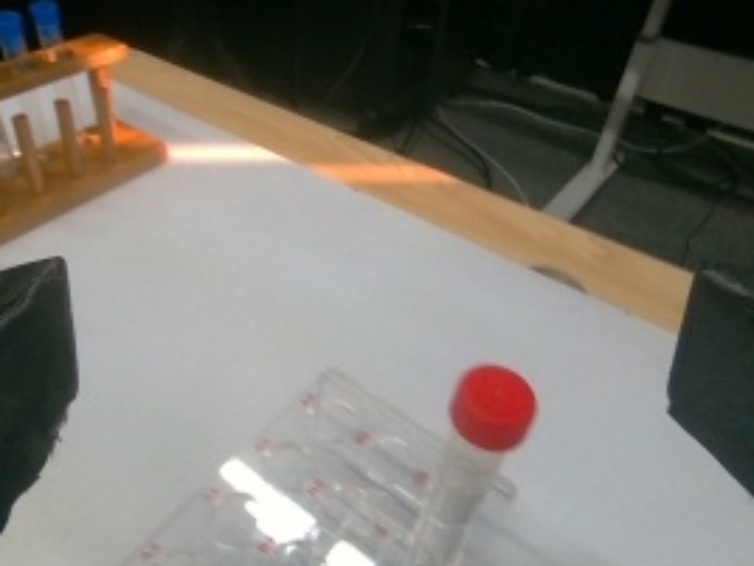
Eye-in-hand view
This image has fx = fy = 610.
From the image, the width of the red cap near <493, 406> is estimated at 1.9 centimetres.
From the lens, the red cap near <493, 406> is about 15.5 centimetres away.
